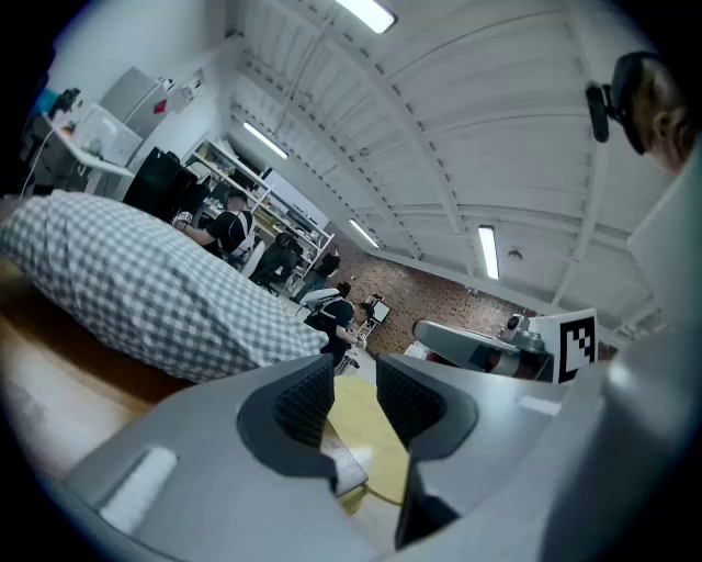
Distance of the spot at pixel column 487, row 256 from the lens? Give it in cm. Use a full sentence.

From where the picture was taken, the spot at pixel column 487, row 256 is about 209.9cm away.

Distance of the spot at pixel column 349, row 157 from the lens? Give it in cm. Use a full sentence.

From where the picture was taken, the spot at pixel column 349, row 157 is about 264.9cm away.

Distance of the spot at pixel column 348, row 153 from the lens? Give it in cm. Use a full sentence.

From where the picture was taken, the spot at pixel column 348, row 153 is about 257.0cm away.

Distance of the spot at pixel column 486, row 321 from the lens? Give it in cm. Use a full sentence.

From where the picture was taken, the spot at pixel column 486, row 321 is about 257.3cm away.

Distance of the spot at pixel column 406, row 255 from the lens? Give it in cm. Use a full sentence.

From where the picture was taken, the spot at pixel column 406, row 255 is about 450.0cm away.

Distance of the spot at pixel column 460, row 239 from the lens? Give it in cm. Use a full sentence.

From where the picture was taken, the spot at pixel column 460, row 239 is about 255.4cm away.

